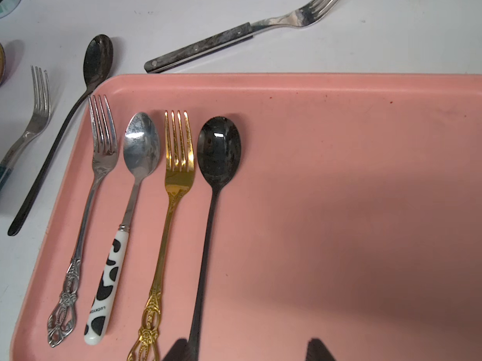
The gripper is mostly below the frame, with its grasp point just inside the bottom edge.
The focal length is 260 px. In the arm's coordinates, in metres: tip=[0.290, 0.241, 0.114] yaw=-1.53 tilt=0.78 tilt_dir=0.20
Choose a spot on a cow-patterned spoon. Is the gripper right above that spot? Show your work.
Cow-patterned spoon: pixel (141, 150)
Spot straight below the gripper: (269, 323)
Offset right in the image ~ -0.112 m
Offset up in the image ~ 0.134 m
Image right, in the arm's axes = (cos(yaw), sin(yaw)) = (cos(-1.53), sin(-1.53)) = (0.041, -0.999)
Image up, in the arm's axes = (-sin(yaw), cos(yaw)) = (0.999, 0.041)
Move = offset right * image right + offset up * image up = -0.112 * (0.041, -0.999) + 0.134 * (0.999, 0.041) = (0.129, 0.117) m
Goal = tip + move = (0.290, 0.241) + (0.129, 0.117) = (0.419, 0.358) m
Distance to move = sqrt(0.129**2 + 0.117**2) = 0.174 m
Lined up (within 0.02 m)? 0.174 >= 0.02, so no
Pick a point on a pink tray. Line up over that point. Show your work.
Pink tray: pixel (384, 242)
Spot straight below the gripper: (269, 323)
Offset right in the image ~ 0.086 m
Offset up in the image ~ 0.055 m
Image right, in the arm's axes = (cos(yaw), sin(yaw)) = (cos(-1.53), sin(-1.53)) = (0.041, -0.999)
Image up, in the arm's axes = (-sin(yaw), cos(yaw)) = (0.999, 0.041)
Move = offset right * image right + offset up * image up = 0.086 * (0.041, -0.999) + 0.055 * (0.999, 0.041) = (0.058, -0.084) m
Goal = tip + move = (0.290, 0.241) + (0.058, -0.084) = (0.348, 0.157) m
Distance to move = sqrt(0.058**2 + (-0.084)**2) = 0.102 m
Lined up to begin with (within 0.02 m)? 0.102 >= 0.02, so no
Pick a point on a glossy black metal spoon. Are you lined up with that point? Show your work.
Glossy black metal spoon: pixel (219, 142)
Spot straight below the gripper: (269, 323)
Offset right in the image ~ -0.038 m
Offset up in the image ~ 0.131 m
Image right, in the arm's axes = (cos(yaw), sin(yaw)) = (cos(-1.53), sin(-1.53)) = (0.041, -0.999)
Image up, in the arm's axes = (-sin(yaw), cos(yaw)) = (0.999, 0.041)
Move = offset right * image right + offset up * image up = -0.038 * (0.041, -0.999) + 0.131 * (0.999, 0.041) = (0.129, 0.043) m
Goal = tip + move = (0.290, 0.241) + (0.129, 0.043) = (0.419, 0.284) m
Distance to move = sqrt(0.129**2 + 0.043**2) = 0.136 m
Lined up (within 0.02 m)? 0.136 >= 0.02, so no
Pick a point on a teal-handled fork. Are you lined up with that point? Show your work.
Teal-handled fork: pixel (40, 116)
Spot straight below the gripper: (269, 323)
Offset right in the image ~ -0.248 m
Offset up in the image ~ 0.191 m
Image right, in the arm's axes = (cos(yaw), sin(yaw)) = (cos(-1.53), sin(-1.53)) = (0.041, -0.999)
Image up, in the arm's axes = (-sin(yaw), cos(yaw)) = (0.999, 0.041)
Move = offset right * image right + offset up * image up = -0.248 * (0.041, -0.999) + 0.191 * (0.999, 0.041) = (0.181, 0.256) m
Goal = tip + move = (0.290, 0.241) + (0.181, 0.256) = (0.471, 0.497) m
Distance to move = sqrt(0.181**2 + 0.256**2) = 0.314 m
Lined up (within 0.02 m)? 0.314 >= 0.02, so no
